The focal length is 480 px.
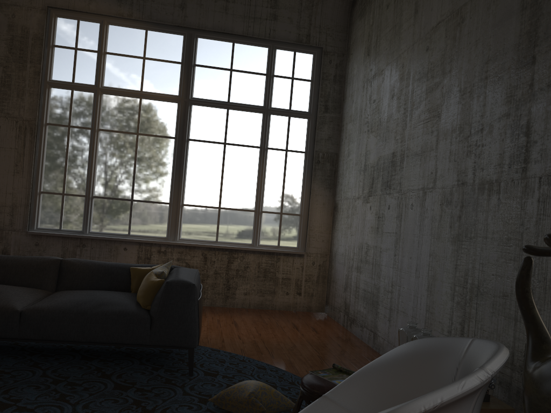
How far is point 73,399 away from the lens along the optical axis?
11.3 feet

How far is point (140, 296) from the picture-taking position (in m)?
4.30

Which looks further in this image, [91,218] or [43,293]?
[91,218]

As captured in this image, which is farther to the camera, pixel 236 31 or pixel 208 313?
pixel 236 31

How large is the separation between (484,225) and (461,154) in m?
0.74

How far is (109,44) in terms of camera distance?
7.34m

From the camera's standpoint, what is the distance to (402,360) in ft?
7.10

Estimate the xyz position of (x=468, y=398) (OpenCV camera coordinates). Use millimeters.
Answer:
(596, 547, 1474)

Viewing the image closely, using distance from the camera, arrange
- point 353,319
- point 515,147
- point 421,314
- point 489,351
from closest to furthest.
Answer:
point 489,351 < point 515,147 < point 421,314 < point 353,319

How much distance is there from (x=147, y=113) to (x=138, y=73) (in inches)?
24.7

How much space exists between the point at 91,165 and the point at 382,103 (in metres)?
4.39

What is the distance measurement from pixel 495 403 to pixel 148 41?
681cm

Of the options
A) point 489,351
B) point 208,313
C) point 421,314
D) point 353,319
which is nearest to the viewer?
point 489,351

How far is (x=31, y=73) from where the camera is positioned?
23.3 ft

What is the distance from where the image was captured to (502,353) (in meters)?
1.60

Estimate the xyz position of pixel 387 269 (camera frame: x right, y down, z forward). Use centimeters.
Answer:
(129, 55, 550)

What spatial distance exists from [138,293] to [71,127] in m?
4.04

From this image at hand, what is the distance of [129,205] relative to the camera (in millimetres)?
7410

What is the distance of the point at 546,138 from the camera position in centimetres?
313

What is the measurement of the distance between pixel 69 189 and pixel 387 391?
21.1ft

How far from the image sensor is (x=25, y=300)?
4.23m

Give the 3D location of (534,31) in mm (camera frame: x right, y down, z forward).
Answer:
(1811, -1334, 3340)
